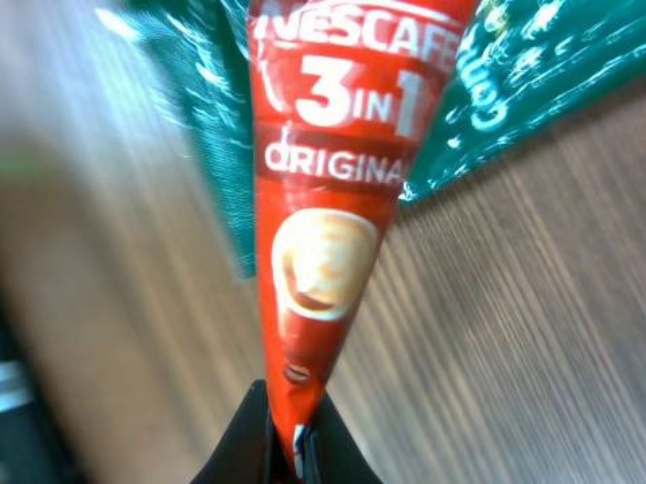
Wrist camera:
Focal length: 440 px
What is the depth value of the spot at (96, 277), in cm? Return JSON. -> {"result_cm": 21.8}
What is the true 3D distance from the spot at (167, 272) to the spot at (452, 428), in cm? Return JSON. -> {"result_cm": 14.0}
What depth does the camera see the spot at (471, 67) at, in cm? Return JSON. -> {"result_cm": 13.3}
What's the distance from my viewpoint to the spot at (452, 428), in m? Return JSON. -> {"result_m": 0.172}
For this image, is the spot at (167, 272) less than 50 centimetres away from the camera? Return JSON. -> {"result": true}
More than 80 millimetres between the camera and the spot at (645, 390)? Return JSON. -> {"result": true}
